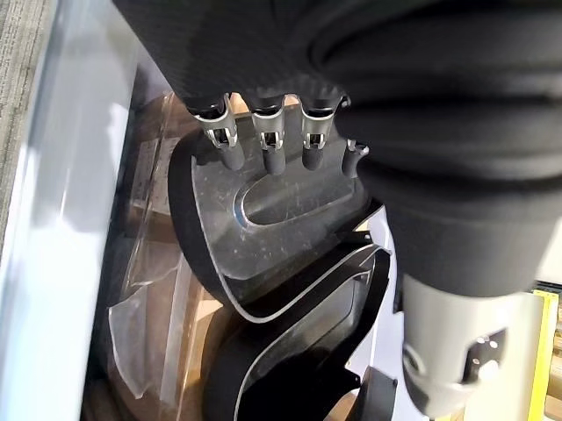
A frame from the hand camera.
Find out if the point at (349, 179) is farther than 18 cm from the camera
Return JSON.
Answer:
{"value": true}
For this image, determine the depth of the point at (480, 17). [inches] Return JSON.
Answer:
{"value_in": 1.5}
